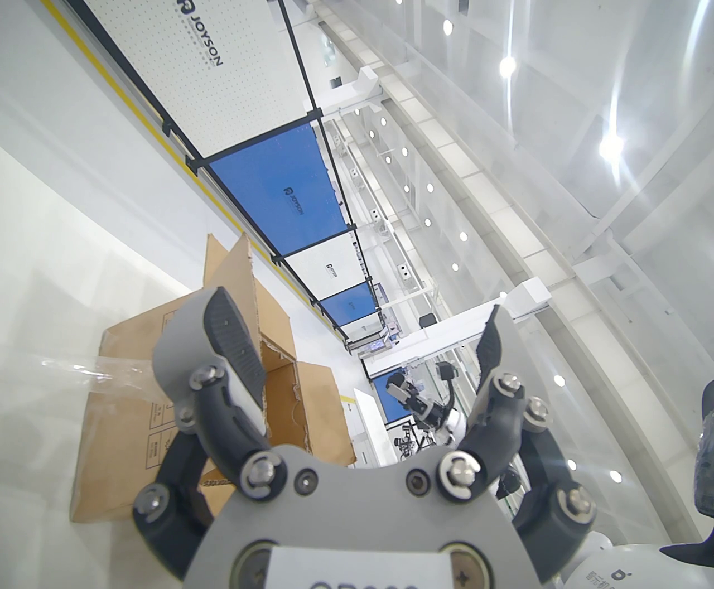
Between point (92,51) and point (538,336), the one more in the foreground is point (92,51).
Between point (608,361) and point (430,247), the one more in the foreground is point (608,361).
Between point (594,405) and point (282,240), the one more in the foreground is point (282,240).
Seen from the camera, point (191,40) lies at a depth of 1.54 m.
Point (538,336) and point (430,247) sit about 4.45 m from each other.
A straight line from point (282,240) to point (594,405) would be 8.76 m long.
